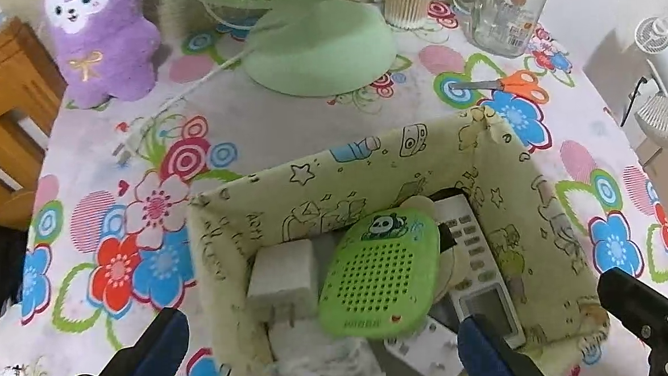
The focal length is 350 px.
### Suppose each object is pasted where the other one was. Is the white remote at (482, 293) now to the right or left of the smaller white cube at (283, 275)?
left

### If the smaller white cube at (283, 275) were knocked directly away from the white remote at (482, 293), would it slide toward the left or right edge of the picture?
left

